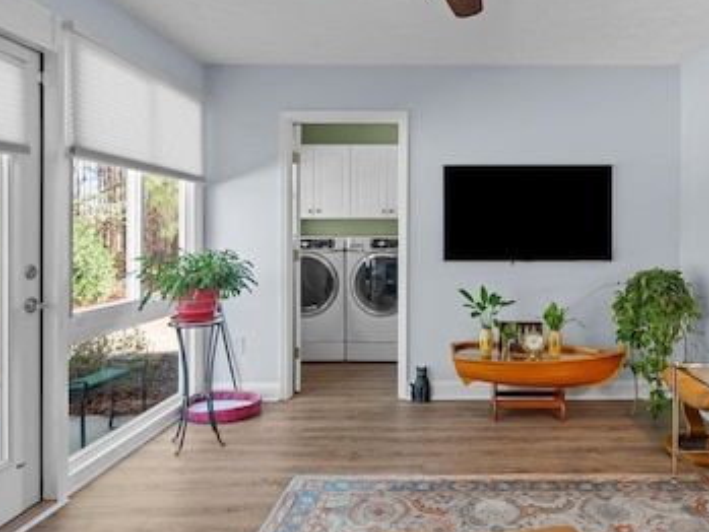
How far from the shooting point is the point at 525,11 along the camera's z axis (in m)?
2.99

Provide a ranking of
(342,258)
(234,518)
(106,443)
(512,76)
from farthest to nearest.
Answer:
(342,258)
(512,76)
(106,443)
(234,518)

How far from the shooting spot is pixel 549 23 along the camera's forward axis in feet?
10.3

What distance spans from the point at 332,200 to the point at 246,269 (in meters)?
1.75

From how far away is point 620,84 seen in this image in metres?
3.87

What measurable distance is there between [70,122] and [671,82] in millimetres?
3892

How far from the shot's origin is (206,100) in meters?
4.38

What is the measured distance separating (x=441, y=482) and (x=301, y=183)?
11.8 feet

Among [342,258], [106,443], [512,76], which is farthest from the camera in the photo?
[342,258]

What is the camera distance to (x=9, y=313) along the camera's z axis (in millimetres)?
2722

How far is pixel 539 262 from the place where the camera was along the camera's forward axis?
4.06 meters

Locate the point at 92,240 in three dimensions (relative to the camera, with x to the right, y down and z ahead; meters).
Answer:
(-1.38, -0.15, 3.36)

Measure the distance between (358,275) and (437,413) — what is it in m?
1.84

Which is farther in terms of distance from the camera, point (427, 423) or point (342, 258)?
point (342, 258)

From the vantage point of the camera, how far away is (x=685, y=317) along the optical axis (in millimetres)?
3424

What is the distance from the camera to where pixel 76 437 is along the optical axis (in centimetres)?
328

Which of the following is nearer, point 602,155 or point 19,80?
point 19,80

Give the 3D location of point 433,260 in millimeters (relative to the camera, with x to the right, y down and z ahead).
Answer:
(626, -43, 4205)

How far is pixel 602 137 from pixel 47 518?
3968 mm

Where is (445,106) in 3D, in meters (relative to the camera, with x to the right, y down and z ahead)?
(0.71, -1.21, 4.10)

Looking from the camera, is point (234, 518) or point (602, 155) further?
point (602, 155)

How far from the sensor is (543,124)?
3988 mm

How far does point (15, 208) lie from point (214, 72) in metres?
2.10
